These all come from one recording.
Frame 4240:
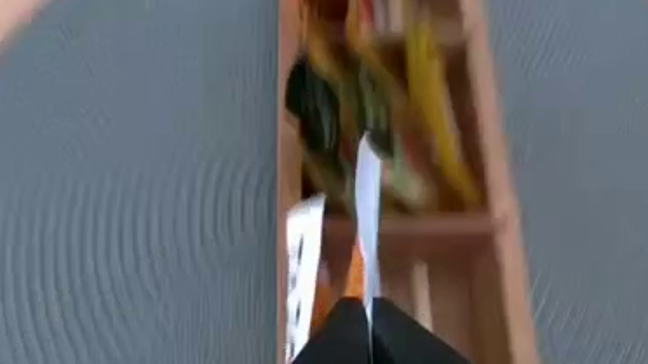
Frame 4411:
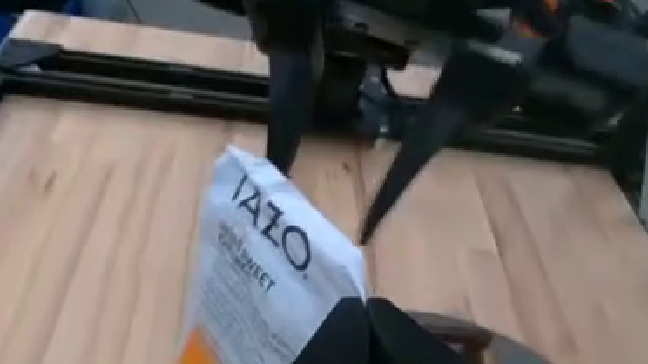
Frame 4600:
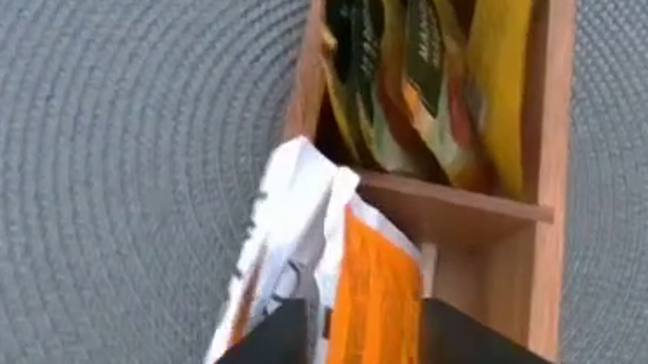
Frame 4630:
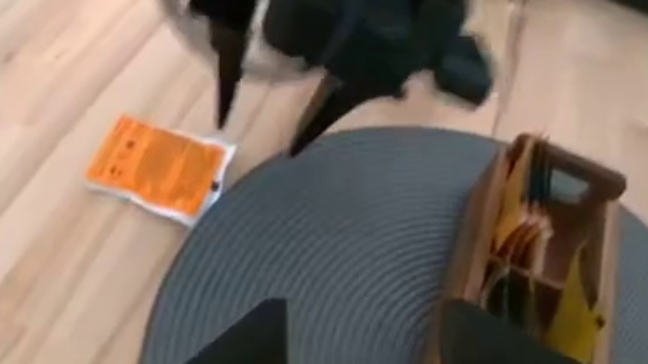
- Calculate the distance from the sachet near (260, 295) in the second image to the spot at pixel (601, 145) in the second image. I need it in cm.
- About 71.5 cm.
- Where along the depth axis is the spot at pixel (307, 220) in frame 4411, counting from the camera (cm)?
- Roughly 12.2 cm.
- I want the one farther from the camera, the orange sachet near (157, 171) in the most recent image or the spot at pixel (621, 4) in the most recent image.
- The spot at pixel (621, 4) in the most recent image, by depth.
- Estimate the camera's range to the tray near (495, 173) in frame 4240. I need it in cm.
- Approximately 19.4 cm.
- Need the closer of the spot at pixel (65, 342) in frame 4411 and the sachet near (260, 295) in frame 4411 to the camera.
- The sachet near (260, 295) in frame 4411 is the nearer one.
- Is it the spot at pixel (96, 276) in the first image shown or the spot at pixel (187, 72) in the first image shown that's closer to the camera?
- The spot at pixel (96, 276) in the first image shown is closest.
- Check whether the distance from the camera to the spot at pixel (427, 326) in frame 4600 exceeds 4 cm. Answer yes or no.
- Yes
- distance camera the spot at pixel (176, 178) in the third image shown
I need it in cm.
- About 19.3 cm from the camera.
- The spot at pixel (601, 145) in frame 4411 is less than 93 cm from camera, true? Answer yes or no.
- Yes
